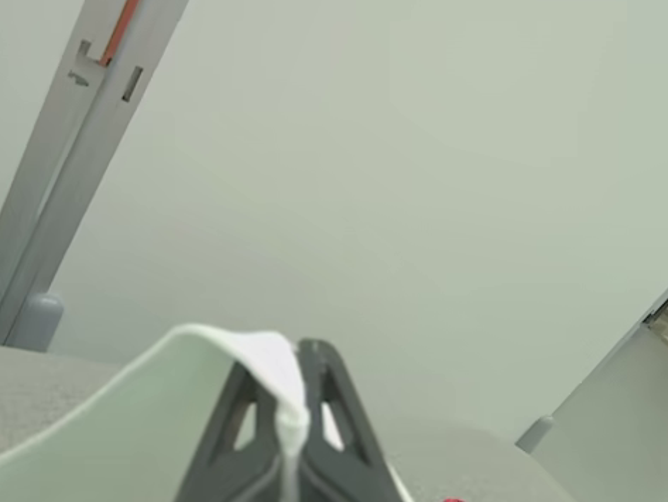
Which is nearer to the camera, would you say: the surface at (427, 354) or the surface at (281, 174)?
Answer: Closer: the surface at (281, 174)
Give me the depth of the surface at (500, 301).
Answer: It's roughly 1041mm from the lens.
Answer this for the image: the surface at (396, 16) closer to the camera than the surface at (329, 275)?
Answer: yes
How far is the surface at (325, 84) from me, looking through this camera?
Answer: It's about 724mm away.
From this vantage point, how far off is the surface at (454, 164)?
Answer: Approximately 858mm.
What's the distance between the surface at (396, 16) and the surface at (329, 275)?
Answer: Straight line: 305mm.
